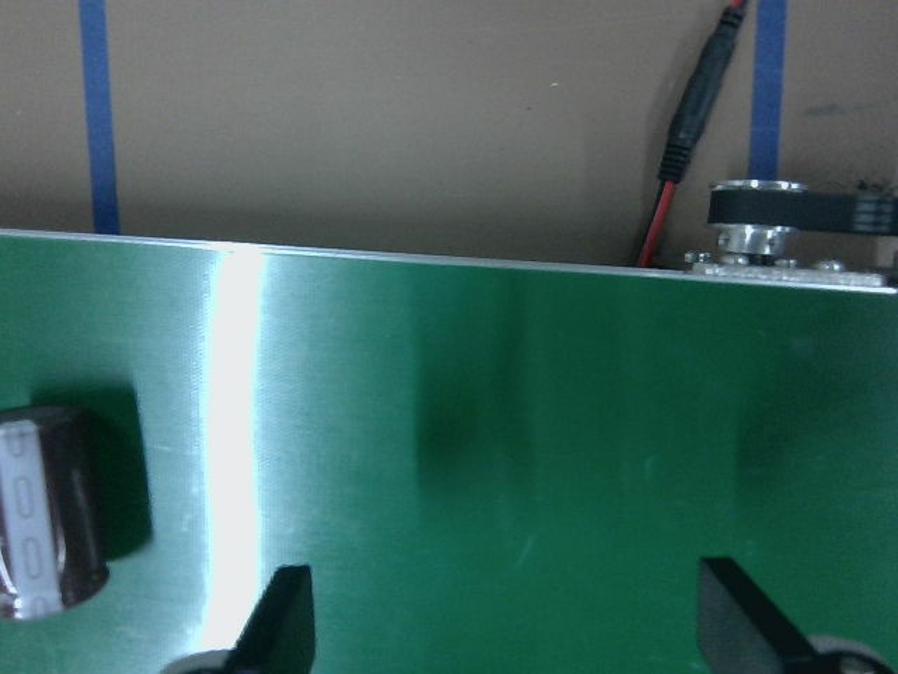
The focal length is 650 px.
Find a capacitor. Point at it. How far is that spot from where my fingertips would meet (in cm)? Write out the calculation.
Where the fingertips would meet: pixel (501, 576), depth ~ 16.0 cm
Capacitor: pixel (54, 569), depth ~ 17.6 cm
Forward = object depth - fingertip depth = 17.6 - 16.0 = 1.6 cm
Right of the fingertips ~ -12.1 cm
Down from the fingertips ~ 0.4 cm
Straight-line distance = sqrt(forward**2 + right**2 + down**2) = sqrt(1.6**2 + (-12.1)**2 + 0.4**2) = 12.2 cm
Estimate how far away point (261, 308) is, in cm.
17.6
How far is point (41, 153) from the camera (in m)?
0.241
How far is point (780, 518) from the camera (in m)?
0.173
